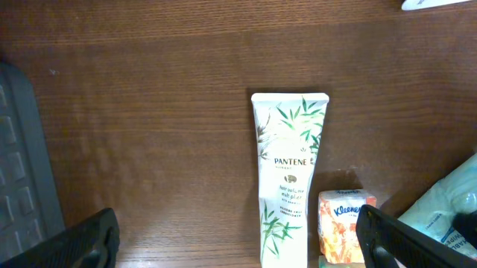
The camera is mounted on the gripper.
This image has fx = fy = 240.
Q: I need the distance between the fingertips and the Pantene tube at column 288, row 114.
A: Approximately 0.161 m
